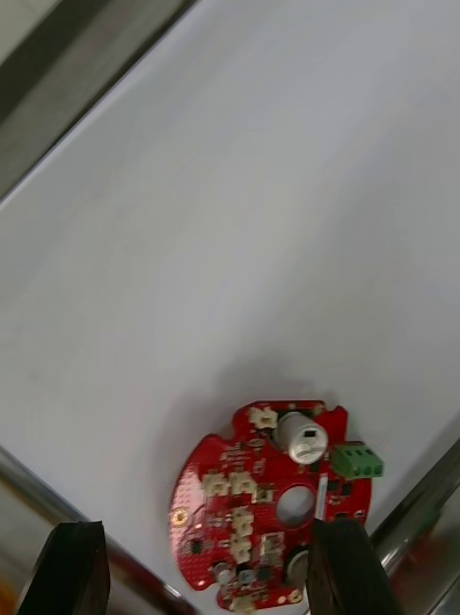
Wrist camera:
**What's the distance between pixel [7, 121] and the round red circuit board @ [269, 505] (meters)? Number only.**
0.172

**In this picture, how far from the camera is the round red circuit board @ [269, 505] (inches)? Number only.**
7.3

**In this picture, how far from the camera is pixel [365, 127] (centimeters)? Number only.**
19.7

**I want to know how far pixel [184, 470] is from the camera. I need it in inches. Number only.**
6.9

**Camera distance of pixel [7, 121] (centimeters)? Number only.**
14.7

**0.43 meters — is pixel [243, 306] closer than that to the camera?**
Yes.

